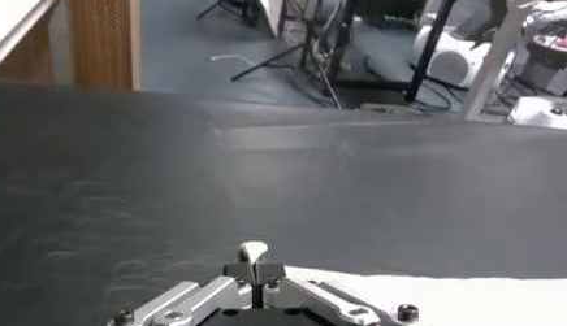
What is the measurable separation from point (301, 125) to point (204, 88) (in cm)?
187.2

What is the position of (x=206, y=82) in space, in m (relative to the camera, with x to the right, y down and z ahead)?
(-0.411, -0.424, 2.226)

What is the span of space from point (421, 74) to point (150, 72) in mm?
1450

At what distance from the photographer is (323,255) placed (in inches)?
10.13

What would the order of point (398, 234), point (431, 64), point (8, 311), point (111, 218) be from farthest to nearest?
point (431, 64) > point (398, 234) > point (111, 218) > point (8, 311)

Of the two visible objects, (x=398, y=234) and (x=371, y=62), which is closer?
(x=398, y=234)

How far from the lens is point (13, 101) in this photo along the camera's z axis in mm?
319

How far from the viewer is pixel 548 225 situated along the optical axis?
330mm

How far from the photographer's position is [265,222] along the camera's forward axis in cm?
26.9

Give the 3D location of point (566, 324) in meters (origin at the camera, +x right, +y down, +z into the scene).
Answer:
(0.155, 0.089, 0.252)

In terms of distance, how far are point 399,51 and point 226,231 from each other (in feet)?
10.55

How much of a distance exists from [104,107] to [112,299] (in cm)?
18.8

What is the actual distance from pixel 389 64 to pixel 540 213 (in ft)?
9.12

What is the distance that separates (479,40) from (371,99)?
820 millimetres

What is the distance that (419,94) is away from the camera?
2.57 metres

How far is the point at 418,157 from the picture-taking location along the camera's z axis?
37.0 centimetres

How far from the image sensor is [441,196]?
1.087ft

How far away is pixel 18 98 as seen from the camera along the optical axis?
12.73 inches

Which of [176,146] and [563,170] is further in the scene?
[563,170]

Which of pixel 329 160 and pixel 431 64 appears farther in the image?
pixel 431 64

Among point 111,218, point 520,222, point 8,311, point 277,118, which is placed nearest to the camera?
point 8,311

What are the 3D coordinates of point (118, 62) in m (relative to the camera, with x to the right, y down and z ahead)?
(-0.329, -0.200, 0.824)

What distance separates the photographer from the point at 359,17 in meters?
3.80
